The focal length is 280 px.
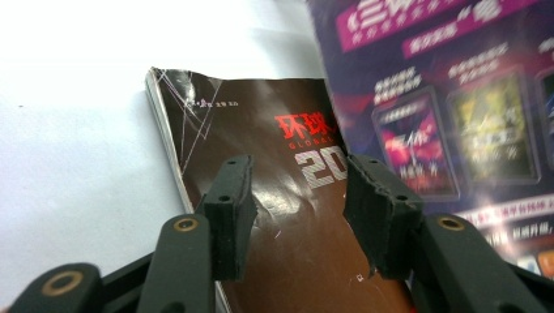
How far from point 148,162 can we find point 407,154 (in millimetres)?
138

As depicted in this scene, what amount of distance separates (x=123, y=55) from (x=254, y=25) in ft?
0.364

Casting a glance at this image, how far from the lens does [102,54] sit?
0.151m

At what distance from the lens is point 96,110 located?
0.132m

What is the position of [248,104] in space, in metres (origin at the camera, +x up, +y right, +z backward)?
(0.031, -0.016, -0.168)

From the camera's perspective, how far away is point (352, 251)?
144mm

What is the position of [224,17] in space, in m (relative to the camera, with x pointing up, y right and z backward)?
(0.107, -0.040, -0.218)

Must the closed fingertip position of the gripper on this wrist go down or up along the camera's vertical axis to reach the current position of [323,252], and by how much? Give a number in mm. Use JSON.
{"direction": "down", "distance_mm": 39}

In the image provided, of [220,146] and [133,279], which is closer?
[133,279]

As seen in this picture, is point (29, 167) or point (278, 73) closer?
point (29, 167)

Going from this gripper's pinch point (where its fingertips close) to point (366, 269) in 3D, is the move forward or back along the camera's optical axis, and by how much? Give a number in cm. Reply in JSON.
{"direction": "forward", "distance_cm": 2.7}

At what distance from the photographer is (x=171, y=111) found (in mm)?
135

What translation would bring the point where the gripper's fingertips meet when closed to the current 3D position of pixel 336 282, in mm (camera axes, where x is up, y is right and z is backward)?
(-51, 18, -17)

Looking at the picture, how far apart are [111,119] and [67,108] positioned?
0.059ft

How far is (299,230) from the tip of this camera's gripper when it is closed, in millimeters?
37

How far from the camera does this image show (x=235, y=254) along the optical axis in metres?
0.073

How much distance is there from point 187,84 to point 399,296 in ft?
0.498

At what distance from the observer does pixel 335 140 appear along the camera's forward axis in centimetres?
18.4

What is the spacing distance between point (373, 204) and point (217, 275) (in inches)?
1.85

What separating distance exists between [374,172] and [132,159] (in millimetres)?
102

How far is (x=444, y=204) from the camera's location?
0.506 feet

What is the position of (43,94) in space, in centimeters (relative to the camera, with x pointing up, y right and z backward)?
(2.8, -10.4, -12.5)

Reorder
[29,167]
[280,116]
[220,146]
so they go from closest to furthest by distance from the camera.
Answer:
[29,167] → [220,146] → [280,116]

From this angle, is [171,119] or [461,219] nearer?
[461,219]

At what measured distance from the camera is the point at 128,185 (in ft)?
0.393

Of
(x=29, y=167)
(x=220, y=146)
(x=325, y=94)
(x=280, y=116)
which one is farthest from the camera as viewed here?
(x=325, y=94)

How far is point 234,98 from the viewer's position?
16.5 centimetres
